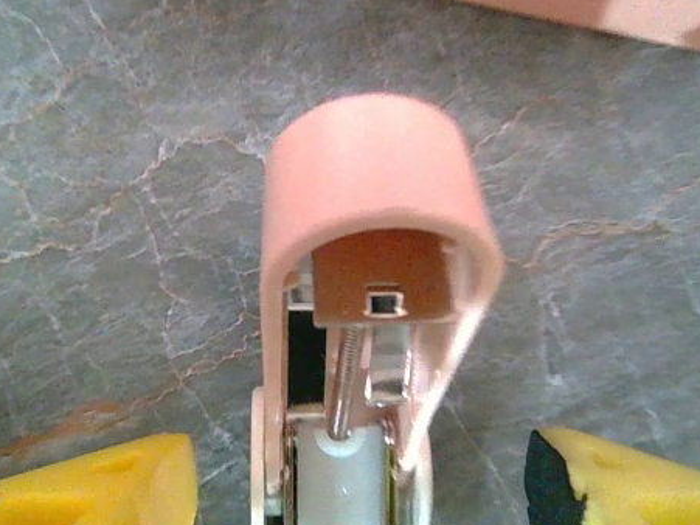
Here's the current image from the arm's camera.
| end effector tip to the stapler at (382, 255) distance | 5.0 cm |
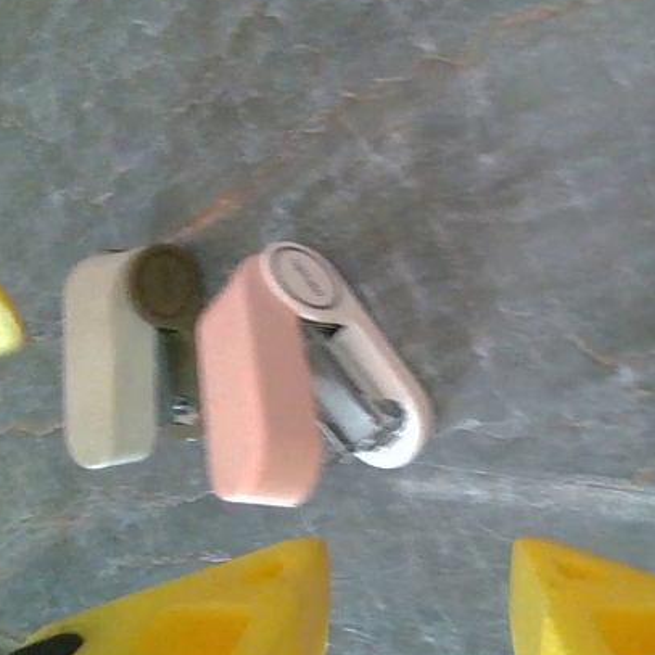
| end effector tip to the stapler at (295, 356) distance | 6.8 cm |
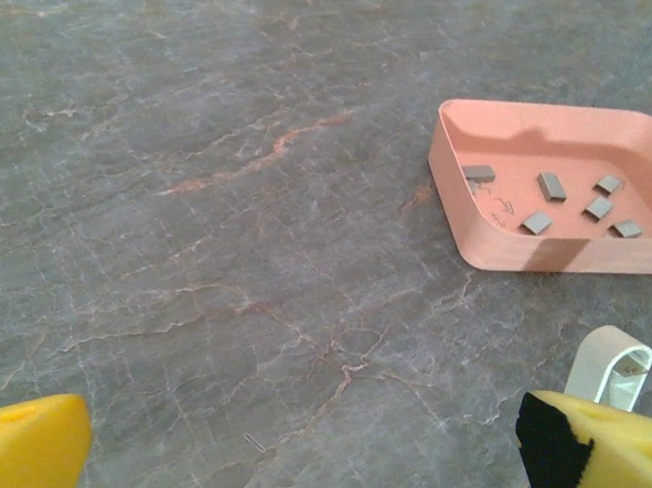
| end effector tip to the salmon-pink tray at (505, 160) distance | 32.3 cm |
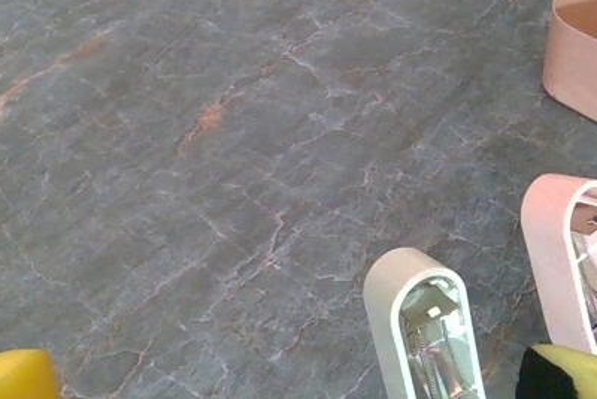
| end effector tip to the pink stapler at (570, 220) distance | 10.7 cm |
